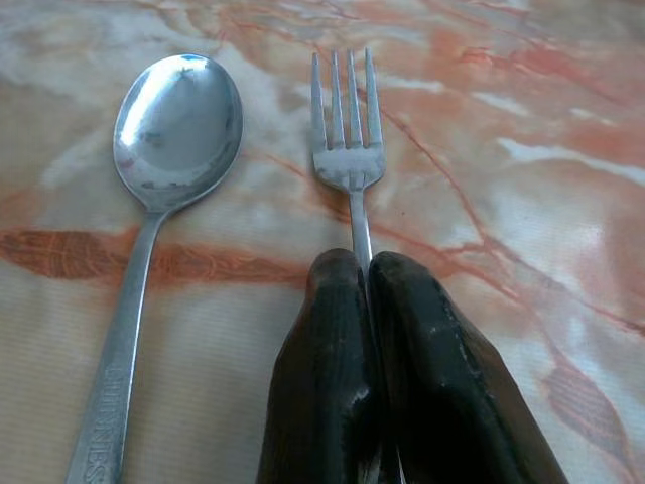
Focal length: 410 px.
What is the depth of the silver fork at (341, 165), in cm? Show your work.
Actual size ~ 2.4 cm
Endpoints: (315, 168), (384, 161)
Size in the image = sqrt((384 - 315)**2 + (168 - 161)**2) = 69 px
Depth = focal length * actual size / size in the image = 410 * 2.4 / 69 = 14.3 cm
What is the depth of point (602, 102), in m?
0.170
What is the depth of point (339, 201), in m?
0.131
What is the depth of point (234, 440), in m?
0.089
